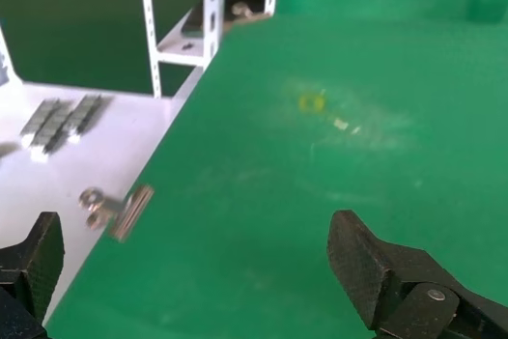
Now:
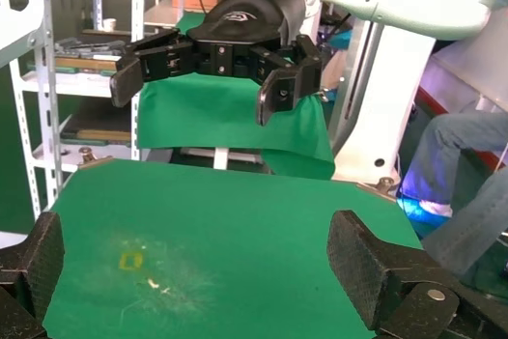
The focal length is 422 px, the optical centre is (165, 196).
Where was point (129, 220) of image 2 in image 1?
[302, 67]
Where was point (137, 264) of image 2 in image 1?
[319, 106]
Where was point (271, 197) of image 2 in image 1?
[474, 44]
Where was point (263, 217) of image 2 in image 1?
[465, 64]
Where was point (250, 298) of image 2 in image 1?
[462, 140]
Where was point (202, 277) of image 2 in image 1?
[398, 119]
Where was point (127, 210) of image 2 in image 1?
[297, 57]
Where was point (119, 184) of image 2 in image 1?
[284, 35]
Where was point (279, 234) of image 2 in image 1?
[490, 80]
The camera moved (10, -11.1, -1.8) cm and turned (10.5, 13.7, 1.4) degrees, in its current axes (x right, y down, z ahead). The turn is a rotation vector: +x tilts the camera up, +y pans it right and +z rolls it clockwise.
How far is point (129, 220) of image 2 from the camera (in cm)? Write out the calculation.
Match in image 1: (302, 67)
Lens distortion: small
With the camera's turn undone = (302, 67) rotated by (-10.5, -13.7, -1.4) degrees = (191, 150)
Disparity in y = 150 - 220 = -70 px
Pixels from centre = 150 - 196 = -46 px
Depth = (focal length · move down - pixels from centre · move ahead) / disparity = (422 · (-11.1) - (-46) · (-1.8)) / (-70) = (-4684.2 - 82.8) / (-70) = -4767 / (-70) = 68.1 cm
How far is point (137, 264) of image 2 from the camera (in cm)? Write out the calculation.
Match in image 1: (319, 106)
Lens distortion: small
With the camera's turn undone = (319, 106) rotated by (-10.5, -13.7, -1.4) degrees = (209, 185)
Disparity in y = 185 - 264 = -79 px
Pixels from centre = 185 - 196 = -11 px
Depth = (focal length · move down - pixels from centre · move ahead) / disparity = (422 · (-11.1) - (-11) · (-1.8)) / (-79) = (-4684.2 - 19.8) / (-79) = -4704 / (-79) = 59.5 cm
